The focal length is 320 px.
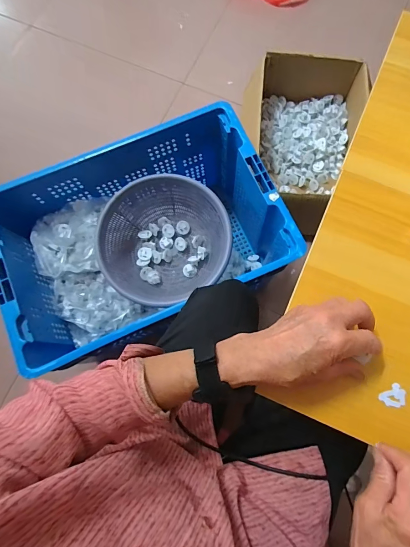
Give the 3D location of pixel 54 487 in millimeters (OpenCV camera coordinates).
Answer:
(-113, 163, 252)

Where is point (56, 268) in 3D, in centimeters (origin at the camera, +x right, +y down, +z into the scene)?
(-31.0, -1.0, 70.9)

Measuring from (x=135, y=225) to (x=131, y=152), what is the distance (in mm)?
171

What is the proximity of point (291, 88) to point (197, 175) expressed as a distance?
1.454ft

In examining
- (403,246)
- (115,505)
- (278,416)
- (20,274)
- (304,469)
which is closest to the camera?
(115,505)

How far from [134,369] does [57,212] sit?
62.0 cm

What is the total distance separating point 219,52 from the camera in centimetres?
114.6

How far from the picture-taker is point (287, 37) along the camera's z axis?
1190 millimetres

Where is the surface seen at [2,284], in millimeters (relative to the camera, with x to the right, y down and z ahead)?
(-383, 22, 649)

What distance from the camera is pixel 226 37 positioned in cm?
115.1

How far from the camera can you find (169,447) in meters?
0.404

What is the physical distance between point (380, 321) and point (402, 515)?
182 mm

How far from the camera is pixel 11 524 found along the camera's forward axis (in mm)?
218

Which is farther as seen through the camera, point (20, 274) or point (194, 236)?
point (194, 236)

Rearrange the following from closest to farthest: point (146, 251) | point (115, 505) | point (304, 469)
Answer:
point (115, 505), point (304, 469), point (146, 251)

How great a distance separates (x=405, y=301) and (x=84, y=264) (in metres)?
0.640

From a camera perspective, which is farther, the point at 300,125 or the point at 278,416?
the point at 300,125

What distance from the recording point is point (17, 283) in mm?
683

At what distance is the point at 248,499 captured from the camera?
1.346 feet

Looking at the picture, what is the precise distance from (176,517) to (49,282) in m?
0.616

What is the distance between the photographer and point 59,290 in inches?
30.77

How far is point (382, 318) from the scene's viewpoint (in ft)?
1.159

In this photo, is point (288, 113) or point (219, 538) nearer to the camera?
point (219, 538)
